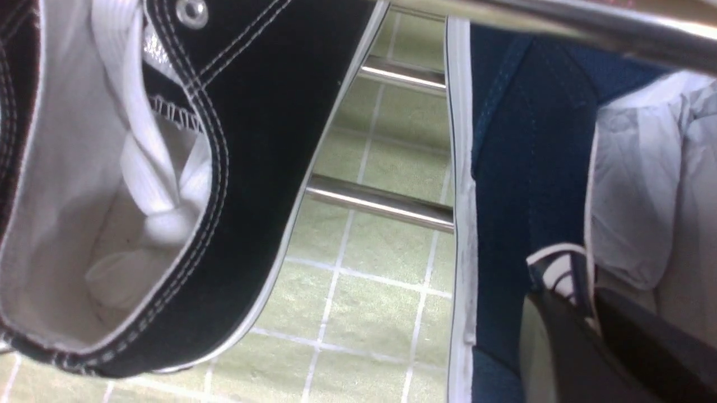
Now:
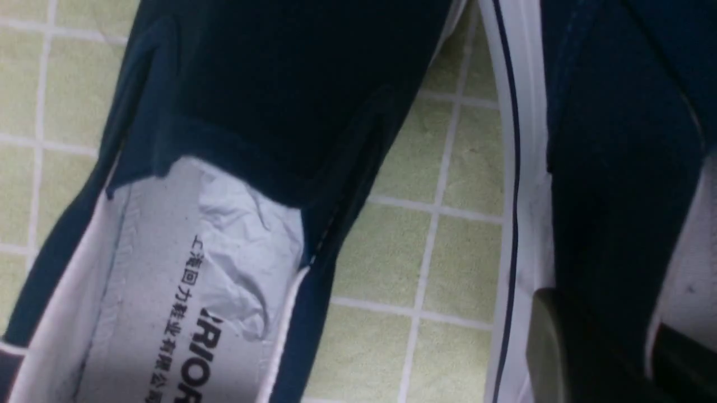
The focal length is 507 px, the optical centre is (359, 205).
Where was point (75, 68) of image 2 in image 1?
out of view
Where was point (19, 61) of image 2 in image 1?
out of view
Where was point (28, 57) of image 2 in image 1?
out of view
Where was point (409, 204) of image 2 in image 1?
out of view
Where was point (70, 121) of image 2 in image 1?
out of view
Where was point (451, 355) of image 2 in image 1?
out of view
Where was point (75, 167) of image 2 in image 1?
out of view
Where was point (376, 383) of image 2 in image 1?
out of view
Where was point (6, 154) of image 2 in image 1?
out of view
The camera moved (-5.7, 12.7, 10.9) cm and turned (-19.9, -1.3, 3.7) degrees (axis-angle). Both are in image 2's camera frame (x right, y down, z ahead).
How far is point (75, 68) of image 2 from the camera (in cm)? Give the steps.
Match in image 1: out of view, so can't triangulate
Depth ≈ 17.6 cm
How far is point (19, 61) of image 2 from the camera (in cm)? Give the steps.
Match in image 1: out of view, so can't triangulate
Depth ≈ 17.6 cm
